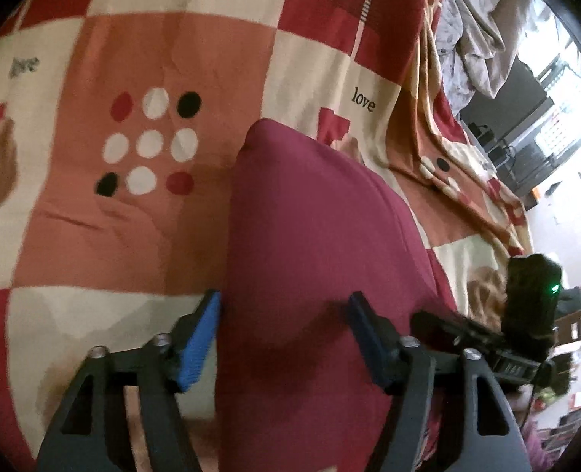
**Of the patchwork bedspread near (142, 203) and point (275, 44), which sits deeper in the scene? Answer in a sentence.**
Of the patchwork bedspread near (142, 203) and point (275, 44), the more distant from the viewpoint is point (275, 44).

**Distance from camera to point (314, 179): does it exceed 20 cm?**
no

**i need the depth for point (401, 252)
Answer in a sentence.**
Point (401, 252) appears at a camera distance of 16.9 cm.

